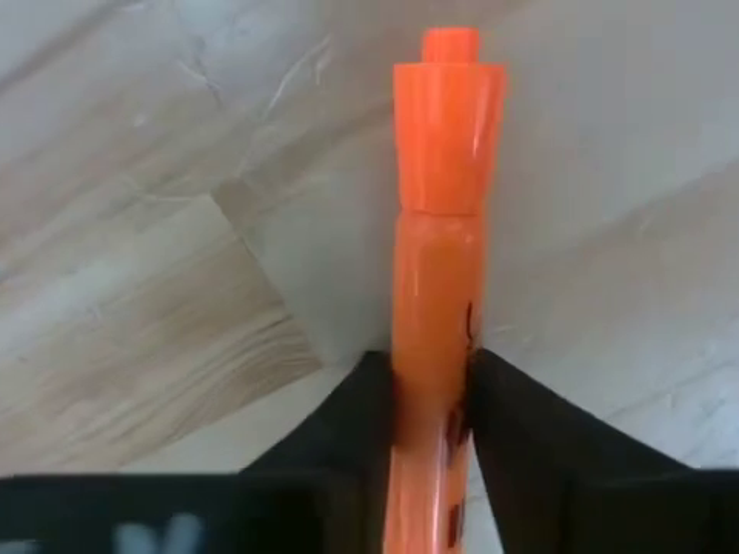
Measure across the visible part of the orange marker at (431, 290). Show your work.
Physical span ~ 1.6 cm
Edge pixels: (392, 290), (482, 292)
Apparent span = sqrt((482 - 392)**2 + (292 - 290)**2) = 90 px
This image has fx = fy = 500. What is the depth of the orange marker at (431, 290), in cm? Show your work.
Distance = focal length * physical span / apparent span = 500 * 1.6 / 90 = 8.9 cm
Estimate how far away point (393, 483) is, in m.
0.100
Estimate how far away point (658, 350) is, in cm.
10.4
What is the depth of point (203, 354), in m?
0.102
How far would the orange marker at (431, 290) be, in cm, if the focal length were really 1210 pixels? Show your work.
Distance = focal length * physical span / apparent span = 1210 * 1.6 / 90 = 21.5 cm
